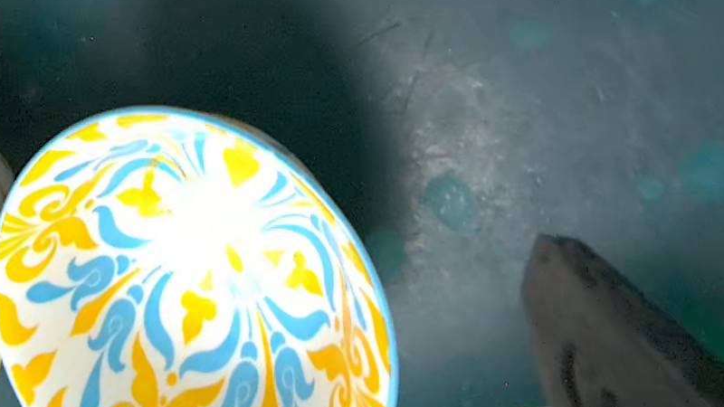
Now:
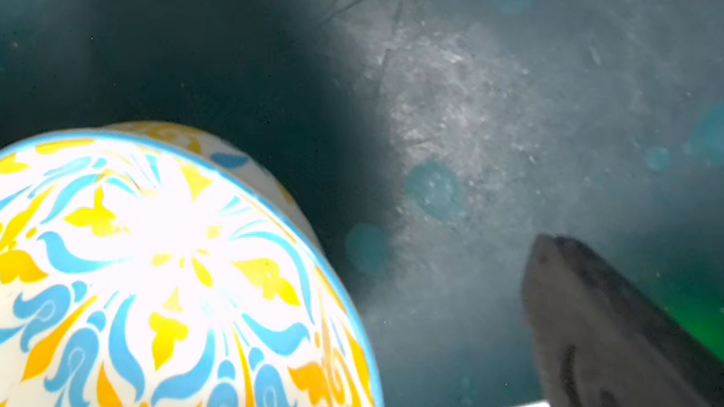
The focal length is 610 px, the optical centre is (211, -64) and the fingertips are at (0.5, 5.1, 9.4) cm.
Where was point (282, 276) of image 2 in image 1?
[307, 267]
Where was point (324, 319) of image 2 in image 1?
[346, 304]
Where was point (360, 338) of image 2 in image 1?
[383, 312]
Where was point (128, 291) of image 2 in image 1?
[166, 269]
